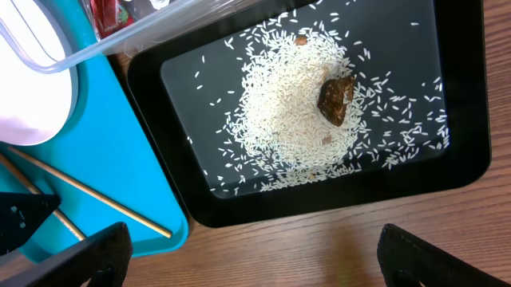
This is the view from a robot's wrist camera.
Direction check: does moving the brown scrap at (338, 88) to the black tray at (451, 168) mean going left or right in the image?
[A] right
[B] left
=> A
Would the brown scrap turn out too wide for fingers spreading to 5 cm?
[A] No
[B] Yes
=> A
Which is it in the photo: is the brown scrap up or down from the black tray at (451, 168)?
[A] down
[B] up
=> B
